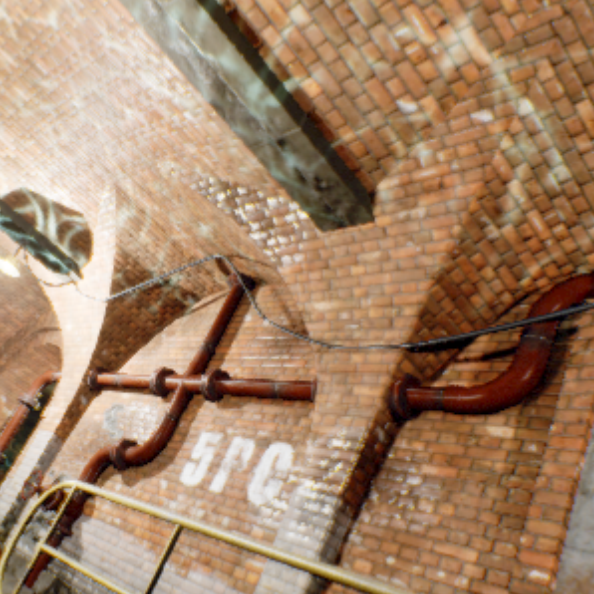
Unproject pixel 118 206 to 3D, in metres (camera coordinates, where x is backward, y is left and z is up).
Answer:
(-7.55, 2.21, 1.11)

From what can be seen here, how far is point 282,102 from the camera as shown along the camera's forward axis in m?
4.76

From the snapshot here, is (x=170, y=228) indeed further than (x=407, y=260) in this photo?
Yes

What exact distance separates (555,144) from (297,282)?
2357 millimetres

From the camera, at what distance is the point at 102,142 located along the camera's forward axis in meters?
6.73

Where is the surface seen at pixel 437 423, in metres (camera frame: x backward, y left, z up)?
(-5.20, -1.02, -0.98)

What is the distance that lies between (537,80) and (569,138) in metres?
0.50

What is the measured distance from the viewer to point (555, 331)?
515 cm

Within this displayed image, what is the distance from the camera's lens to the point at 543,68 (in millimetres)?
4322

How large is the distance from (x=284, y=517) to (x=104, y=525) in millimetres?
2680

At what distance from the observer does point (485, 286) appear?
212 inches

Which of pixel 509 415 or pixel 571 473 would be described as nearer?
pixel 571 473

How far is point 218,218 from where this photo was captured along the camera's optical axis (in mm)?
6962

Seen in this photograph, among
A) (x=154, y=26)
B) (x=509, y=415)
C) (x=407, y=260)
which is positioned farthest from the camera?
(x=407, y=260)

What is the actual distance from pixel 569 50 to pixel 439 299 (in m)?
1.88

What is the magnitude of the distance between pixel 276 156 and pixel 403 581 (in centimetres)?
326

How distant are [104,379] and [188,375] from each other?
1.89m

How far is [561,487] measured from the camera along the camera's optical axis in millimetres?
4206

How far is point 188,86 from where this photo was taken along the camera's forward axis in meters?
5.20

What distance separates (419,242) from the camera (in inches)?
206

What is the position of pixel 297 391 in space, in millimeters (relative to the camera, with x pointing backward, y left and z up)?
(-6105, 39, -896)

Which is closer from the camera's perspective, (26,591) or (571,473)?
(571,473)

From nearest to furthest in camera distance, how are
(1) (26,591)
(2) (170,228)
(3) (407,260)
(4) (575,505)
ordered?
(4) (575,505)
(3) (407,260)
(1) (26,591)
(2) (170,228)
